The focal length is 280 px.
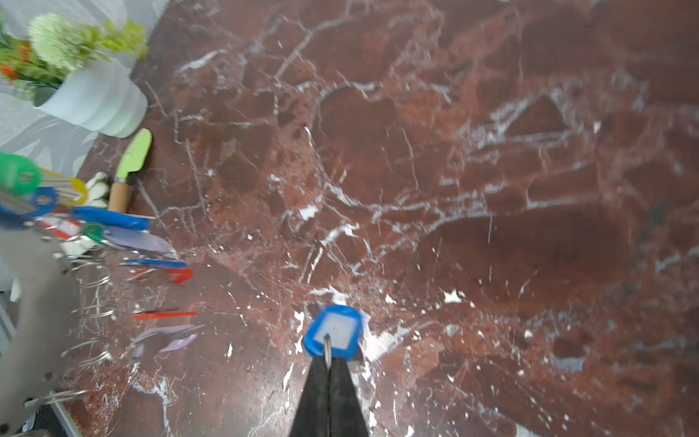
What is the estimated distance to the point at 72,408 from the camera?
1.111 feet

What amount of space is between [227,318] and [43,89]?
446 mm

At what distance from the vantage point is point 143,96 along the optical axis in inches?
18.68

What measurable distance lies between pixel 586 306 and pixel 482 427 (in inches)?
4.15

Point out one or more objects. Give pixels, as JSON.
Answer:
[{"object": "blue-tagged key", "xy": [335, 331]}]

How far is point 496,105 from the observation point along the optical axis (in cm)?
26.2

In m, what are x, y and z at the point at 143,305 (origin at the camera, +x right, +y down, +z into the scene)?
(-0.273, 0.107, 0.346)

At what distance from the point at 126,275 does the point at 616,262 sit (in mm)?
532

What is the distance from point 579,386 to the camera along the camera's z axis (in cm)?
19.5

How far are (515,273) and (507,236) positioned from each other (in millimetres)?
27

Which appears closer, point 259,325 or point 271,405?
point 271,405

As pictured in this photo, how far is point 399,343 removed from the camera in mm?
235

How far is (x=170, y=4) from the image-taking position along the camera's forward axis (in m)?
0.566

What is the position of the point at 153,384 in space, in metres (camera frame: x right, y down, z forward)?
(-0.227, 0.180, 0.306)

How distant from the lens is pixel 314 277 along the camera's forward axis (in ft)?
0.905

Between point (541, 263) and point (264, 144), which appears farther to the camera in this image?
point (264, 144)

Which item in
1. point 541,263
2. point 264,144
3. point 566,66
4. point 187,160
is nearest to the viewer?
point 541,263

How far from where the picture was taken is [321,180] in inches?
11.99
